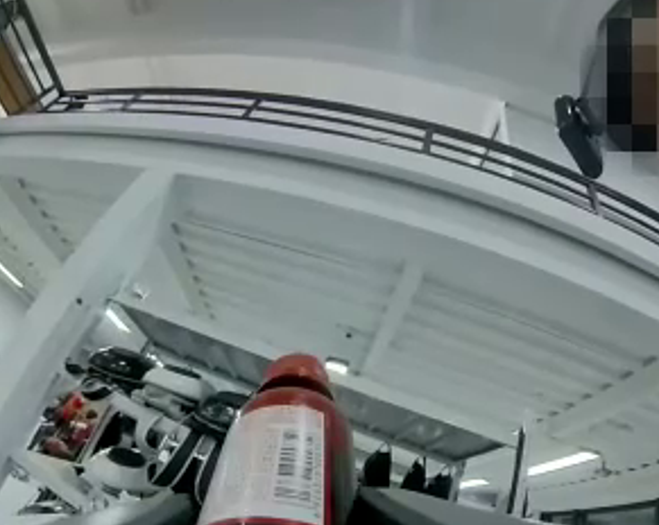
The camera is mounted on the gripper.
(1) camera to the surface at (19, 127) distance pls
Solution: around 221 centimeters
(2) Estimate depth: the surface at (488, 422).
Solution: around 343 centimeters
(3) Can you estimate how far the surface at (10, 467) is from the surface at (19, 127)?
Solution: around 280 centimeters
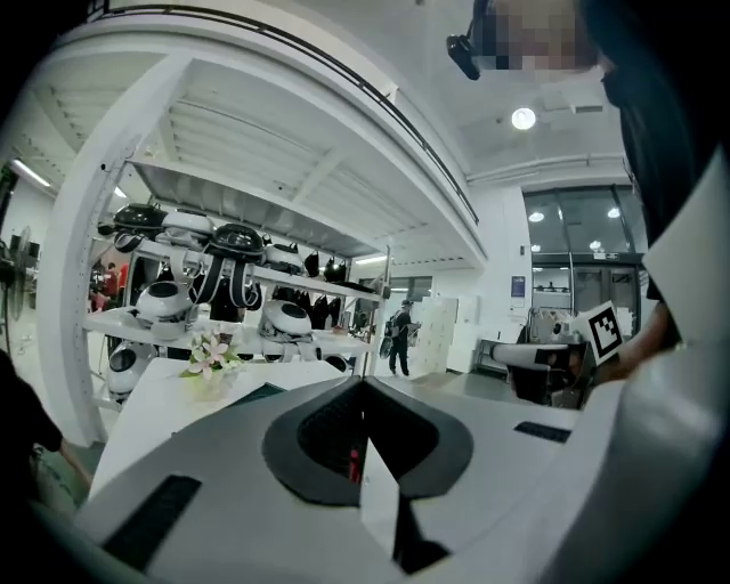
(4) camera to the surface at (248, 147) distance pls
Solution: around 138 centimeters
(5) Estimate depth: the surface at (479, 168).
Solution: around 326 centimeters
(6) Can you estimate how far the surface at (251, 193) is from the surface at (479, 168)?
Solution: around 510 centimeters
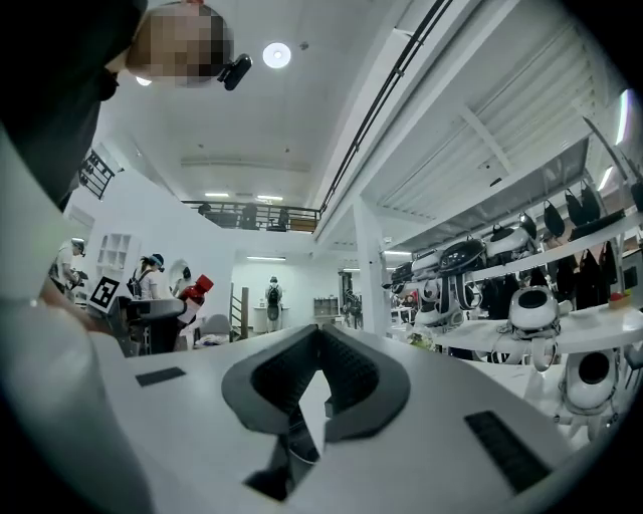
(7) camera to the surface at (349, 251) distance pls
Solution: around 449 centimeters
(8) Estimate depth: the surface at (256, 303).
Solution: around 431 centimeters
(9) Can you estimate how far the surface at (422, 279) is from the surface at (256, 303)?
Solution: around 450 centimeters
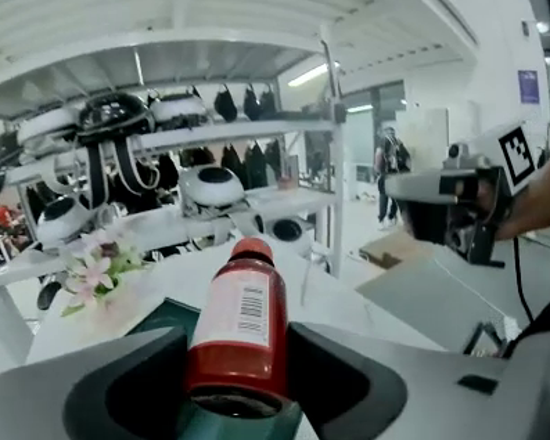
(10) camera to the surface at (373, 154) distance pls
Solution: around 433 centimeters
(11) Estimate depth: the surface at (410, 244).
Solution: around 239 centimeters
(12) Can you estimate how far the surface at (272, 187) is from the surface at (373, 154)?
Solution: around 362 centimeters
